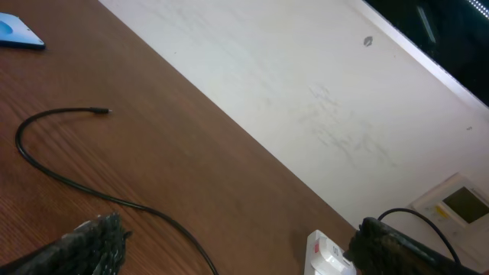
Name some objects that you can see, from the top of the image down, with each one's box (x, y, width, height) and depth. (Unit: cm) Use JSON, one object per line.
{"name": "white wall thermostat", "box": [412, 173, 77, 91], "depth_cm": 54.8}
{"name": "white power adapter", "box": [304, 230, 52, 45], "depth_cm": 35.7}

